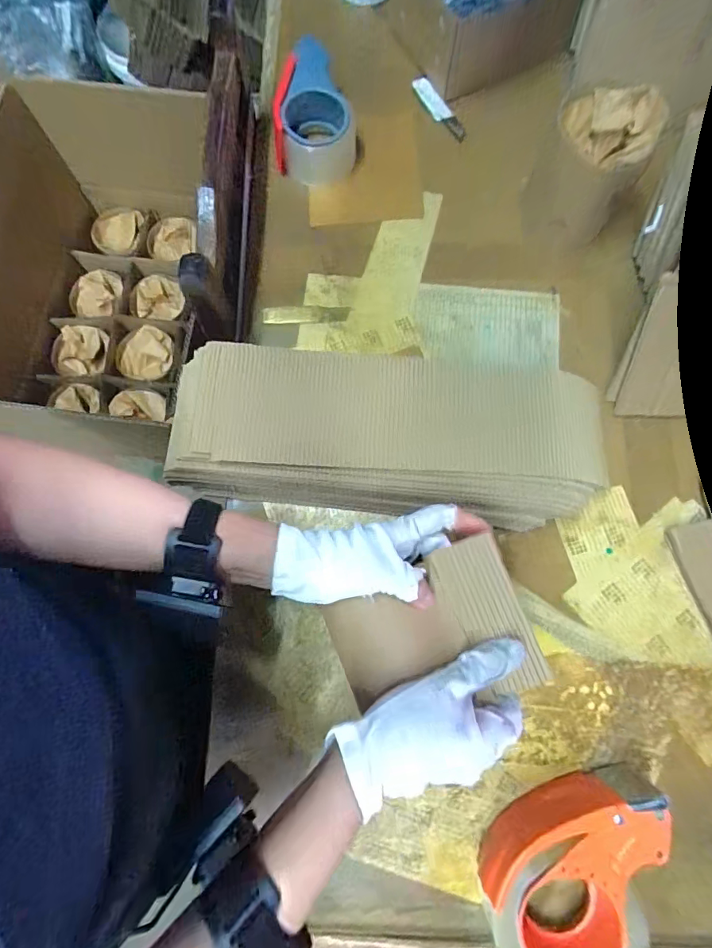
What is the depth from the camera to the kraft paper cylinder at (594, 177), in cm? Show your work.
Edges: (631, 86), (555, 249)
True span across the view ≈ 19.7 cm
Apparent span = sqrt((631 - 555)^2 + (249 - 86)^2) = 180 px
Focal length ≈ 440 px
Distance from the camera = focal length * true span / apparent span = 440 * 19.7 / 180 = 48.2 cm
